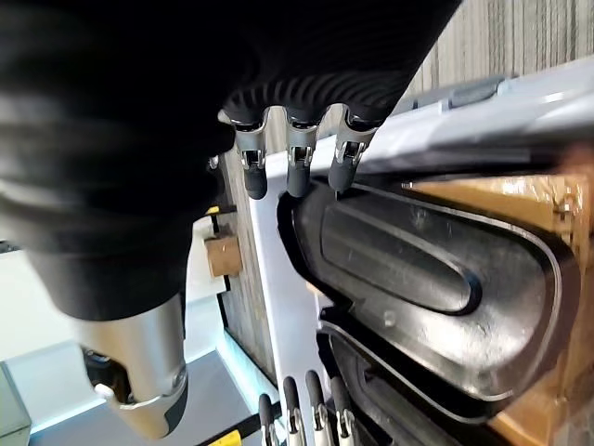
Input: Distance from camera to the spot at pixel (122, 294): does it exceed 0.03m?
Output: yes
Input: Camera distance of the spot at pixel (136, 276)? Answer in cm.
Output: 6.1cm
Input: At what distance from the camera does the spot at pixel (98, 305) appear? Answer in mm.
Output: 61mm
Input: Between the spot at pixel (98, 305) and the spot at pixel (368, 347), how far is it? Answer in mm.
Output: 249mm
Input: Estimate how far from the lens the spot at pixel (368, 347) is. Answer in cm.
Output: 26.5cm
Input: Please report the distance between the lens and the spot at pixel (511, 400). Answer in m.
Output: 0.195m
